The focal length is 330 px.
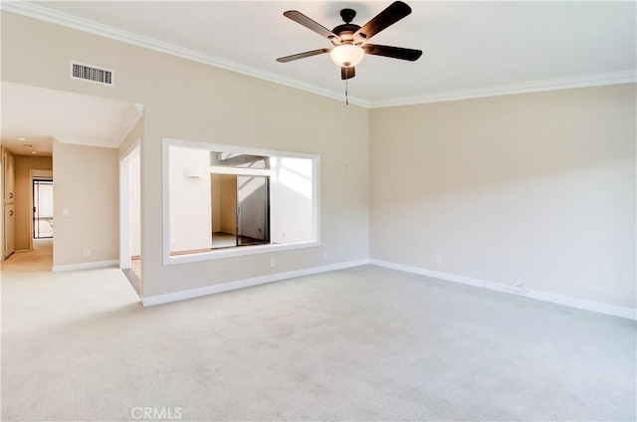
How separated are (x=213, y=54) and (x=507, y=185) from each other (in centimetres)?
442

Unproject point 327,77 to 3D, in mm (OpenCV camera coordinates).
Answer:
(141, -1996, 4848)

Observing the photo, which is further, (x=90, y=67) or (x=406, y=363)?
(x=90, y=67)

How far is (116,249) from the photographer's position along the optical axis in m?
6.52

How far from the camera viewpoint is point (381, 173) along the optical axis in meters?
6.18

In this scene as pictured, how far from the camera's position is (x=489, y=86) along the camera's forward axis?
4770mm

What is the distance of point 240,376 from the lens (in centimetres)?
243

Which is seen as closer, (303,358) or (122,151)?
(303,358)

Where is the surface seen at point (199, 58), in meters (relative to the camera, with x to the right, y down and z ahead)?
(-1.50, -1.93, 4.11)

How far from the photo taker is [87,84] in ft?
11.3

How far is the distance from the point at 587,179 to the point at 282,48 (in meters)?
4.14

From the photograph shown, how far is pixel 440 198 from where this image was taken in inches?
213

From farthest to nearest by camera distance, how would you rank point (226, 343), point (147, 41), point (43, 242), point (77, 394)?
point (43, 242), point (147, 41), point (226, 343), point (77, 394)

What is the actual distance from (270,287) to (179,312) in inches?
53.3

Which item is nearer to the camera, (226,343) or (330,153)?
(226,343)

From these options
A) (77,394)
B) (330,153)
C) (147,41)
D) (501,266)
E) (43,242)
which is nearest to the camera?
(77,394)

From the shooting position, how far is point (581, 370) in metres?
2.57

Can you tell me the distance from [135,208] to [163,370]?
5.89 meters

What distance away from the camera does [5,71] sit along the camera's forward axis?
9.92 ft

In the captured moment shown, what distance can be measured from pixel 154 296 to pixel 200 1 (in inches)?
127

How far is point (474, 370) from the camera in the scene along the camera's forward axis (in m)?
2.54

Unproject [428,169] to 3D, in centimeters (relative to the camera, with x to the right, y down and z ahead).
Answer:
(187, -70, 554)

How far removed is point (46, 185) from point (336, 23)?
17.2 meters
